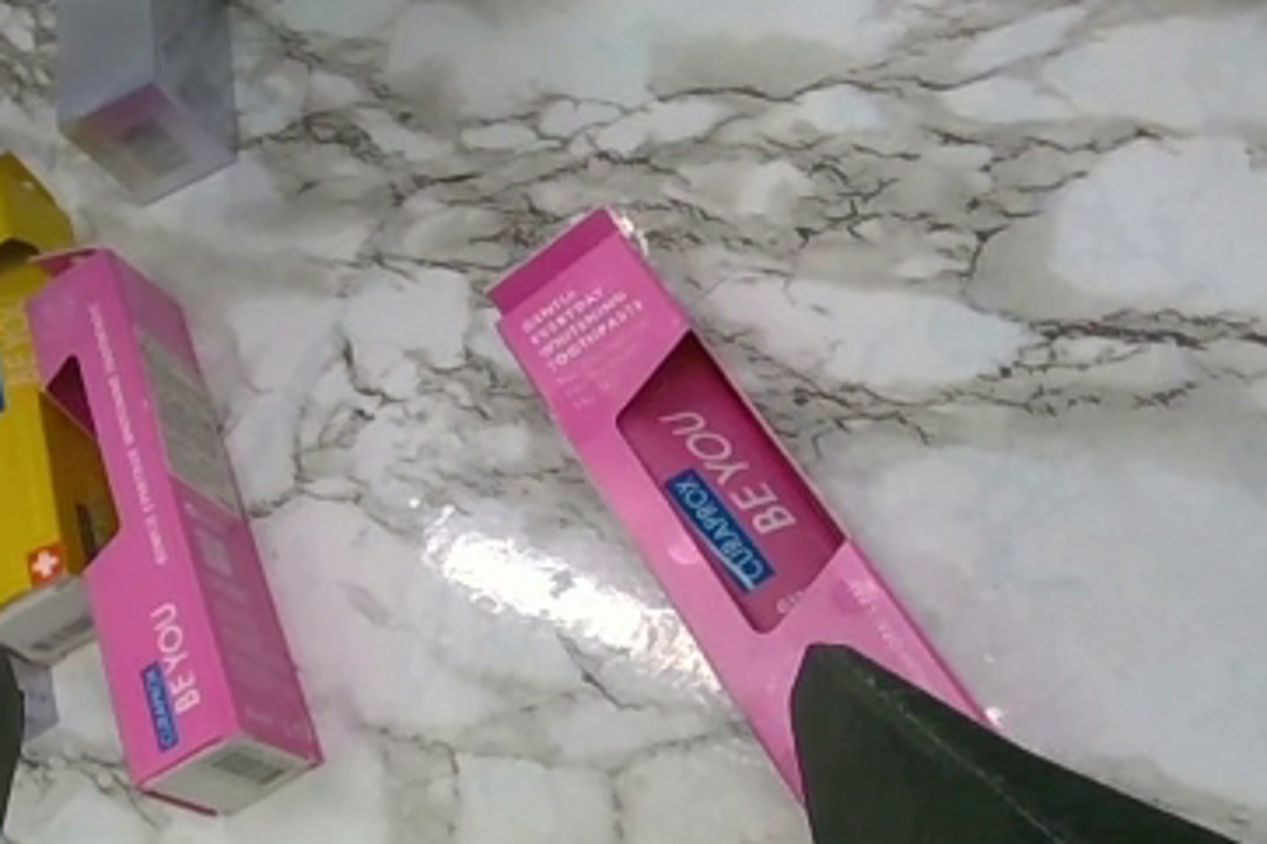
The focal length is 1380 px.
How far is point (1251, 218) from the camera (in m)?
0.287
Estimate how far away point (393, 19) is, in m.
0.427
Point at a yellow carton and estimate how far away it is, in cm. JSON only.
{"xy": [19, 464], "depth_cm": 37.8}
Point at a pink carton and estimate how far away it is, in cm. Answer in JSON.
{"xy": [736, 534], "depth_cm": 28.4}
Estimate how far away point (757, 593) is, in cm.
27.5
